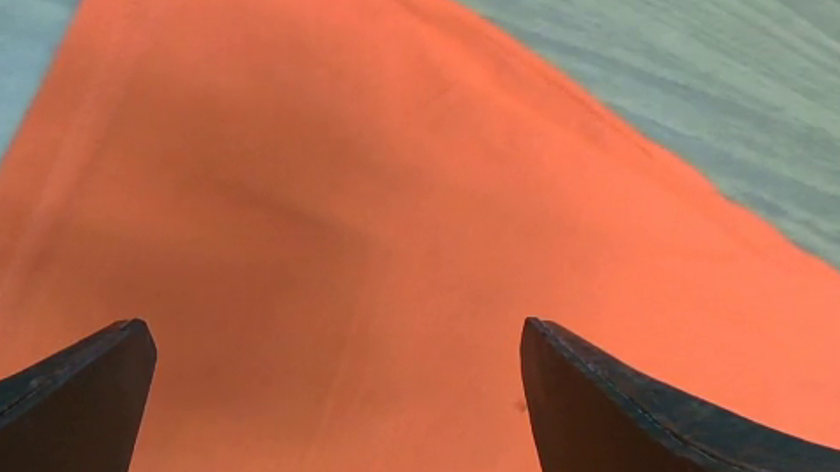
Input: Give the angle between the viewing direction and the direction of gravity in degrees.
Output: 20
